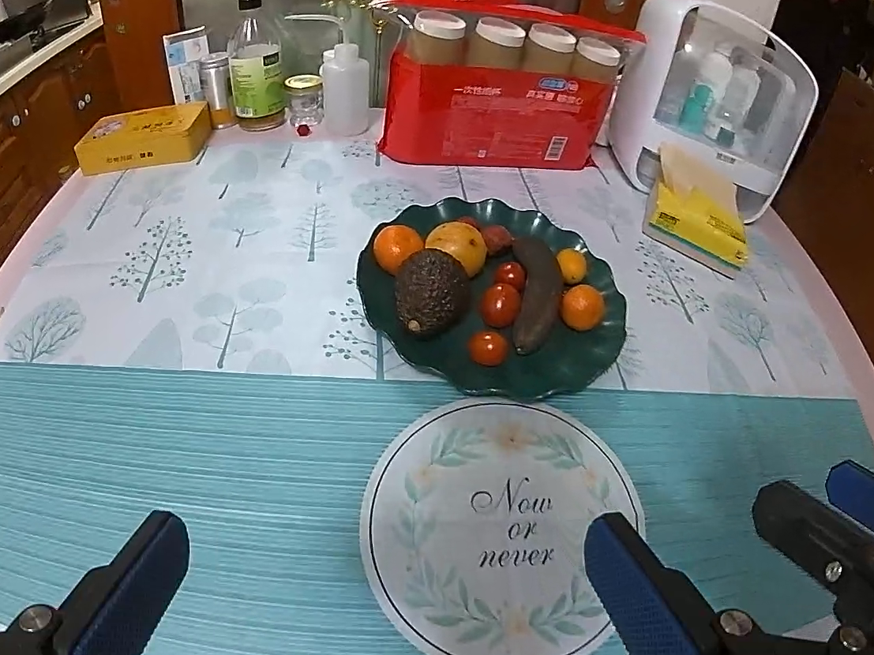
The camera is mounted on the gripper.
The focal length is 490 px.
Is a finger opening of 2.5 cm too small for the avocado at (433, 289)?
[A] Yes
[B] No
A
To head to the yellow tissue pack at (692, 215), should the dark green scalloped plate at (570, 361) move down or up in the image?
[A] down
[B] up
B
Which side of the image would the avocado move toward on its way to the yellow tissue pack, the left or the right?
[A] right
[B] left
A
